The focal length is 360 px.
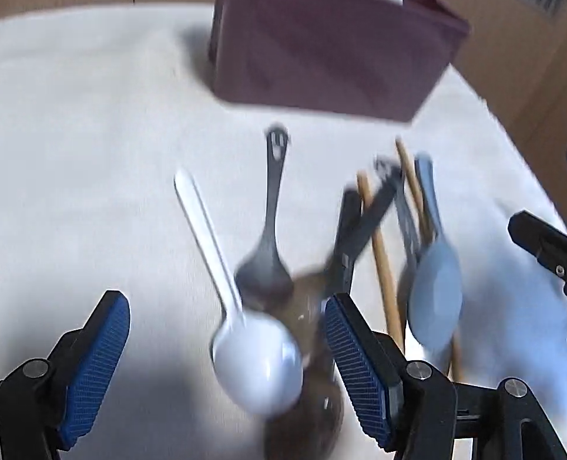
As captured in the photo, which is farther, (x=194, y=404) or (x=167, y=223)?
(x=167, y=223)

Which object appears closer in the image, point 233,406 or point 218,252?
point 233,406

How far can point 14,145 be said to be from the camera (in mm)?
168

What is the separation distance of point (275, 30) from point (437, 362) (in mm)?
208

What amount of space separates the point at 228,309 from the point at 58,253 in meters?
0.08

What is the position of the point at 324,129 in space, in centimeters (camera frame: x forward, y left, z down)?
(25.2, -3.0, -7.1)

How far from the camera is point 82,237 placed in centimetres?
15.3

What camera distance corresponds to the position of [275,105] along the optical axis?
247mm

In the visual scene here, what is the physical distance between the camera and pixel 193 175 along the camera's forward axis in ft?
0.64

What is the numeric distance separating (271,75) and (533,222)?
181 mm

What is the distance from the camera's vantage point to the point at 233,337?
14.4 cm

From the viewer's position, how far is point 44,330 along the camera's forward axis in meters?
0.12

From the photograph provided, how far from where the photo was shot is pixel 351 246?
0.635ft

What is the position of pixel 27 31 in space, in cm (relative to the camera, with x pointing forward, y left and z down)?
(23.6, 23.3, -18.5)

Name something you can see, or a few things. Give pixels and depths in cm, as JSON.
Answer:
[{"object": "grey spoon", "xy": [268, 267], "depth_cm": 17.4}, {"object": "white cloth", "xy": [48, 168], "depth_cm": 16.7}, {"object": "purple utensil holder", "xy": [333, 44], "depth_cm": 21.0}, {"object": "pale blue spoon", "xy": [436, 285], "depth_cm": 17.1}]

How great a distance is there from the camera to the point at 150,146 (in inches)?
7.75

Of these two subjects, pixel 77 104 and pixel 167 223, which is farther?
pixel 77 104

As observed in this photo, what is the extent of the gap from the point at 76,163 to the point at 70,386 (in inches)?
5.89
